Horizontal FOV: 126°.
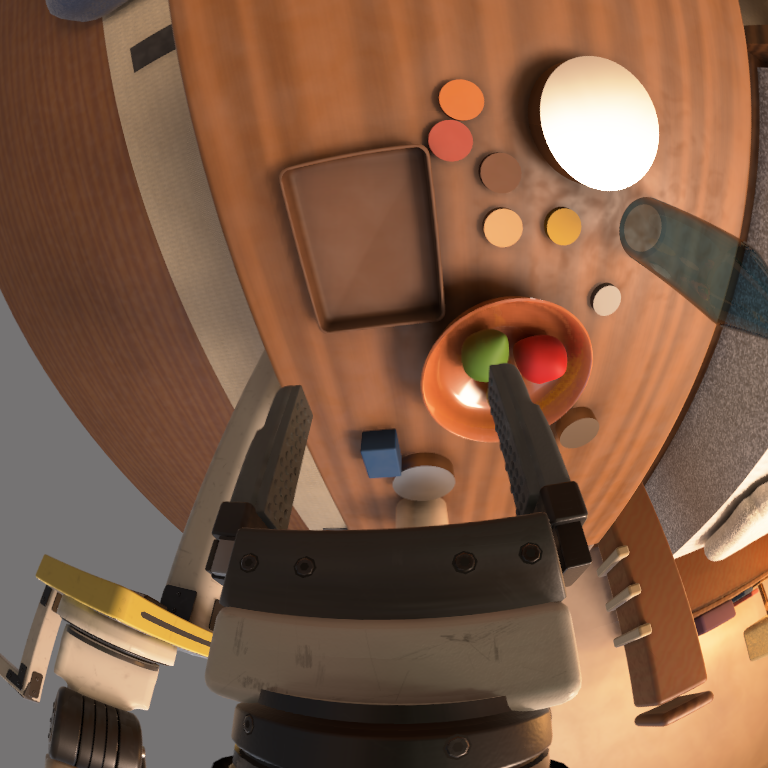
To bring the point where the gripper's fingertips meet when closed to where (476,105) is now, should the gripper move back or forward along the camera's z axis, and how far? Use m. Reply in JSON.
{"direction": "forward", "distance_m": 0.077}

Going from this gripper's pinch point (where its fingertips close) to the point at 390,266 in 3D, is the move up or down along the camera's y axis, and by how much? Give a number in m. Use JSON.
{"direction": "up", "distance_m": 0.110}

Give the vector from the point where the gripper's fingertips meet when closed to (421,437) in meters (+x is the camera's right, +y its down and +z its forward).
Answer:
(0.045, 0.068, 0.326)

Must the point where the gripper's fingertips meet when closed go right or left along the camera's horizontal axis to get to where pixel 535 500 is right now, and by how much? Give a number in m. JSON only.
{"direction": "right", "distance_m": 0.034}

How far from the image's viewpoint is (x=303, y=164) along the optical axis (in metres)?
0.230

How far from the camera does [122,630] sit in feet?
0.625

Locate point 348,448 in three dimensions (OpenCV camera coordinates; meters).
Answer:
(-0.049, 0.089, 0.474)

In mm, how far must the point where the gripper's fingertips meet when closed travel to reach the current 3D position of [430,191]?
193

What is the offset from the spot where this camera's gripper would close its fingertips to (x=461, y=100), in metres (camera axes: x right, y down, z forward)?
(0.056, -0.224, 0.075)

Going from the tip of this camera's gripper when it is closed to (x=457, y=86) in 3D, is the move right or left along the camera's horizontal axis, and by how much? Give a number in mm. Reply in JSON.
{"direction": "right", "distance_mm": 53}

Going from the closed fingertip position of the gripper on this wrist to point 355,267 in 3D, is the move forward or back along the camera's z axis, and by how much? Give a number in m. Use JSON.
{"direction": "forward", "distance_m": 0.178}

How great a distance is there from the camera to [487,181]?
24.8cm

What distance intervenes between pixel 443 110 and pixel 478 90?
34 mm

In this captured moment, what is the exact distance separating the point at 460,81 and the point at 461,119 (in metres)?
0.033

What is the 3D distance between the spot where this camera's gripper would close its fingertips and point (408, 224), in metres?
0.208

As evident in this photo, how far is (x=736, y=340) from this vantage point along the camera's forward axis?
0.744 meters

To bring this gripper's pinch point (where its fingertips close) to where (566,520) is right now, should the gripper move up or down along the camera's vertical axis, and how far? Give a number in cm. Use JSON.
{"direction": "down", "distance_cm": 2.9}

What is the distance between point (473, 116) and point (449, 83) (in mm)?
34

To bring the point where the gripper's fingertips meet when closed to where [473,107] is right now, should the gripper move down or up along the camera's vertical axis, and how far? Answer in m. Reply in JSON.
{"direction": "up", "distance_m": 0.220}

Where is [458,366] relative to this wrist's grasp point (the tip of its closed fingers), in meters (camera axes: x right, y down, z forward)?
(0.075, -0.021, 0.237)
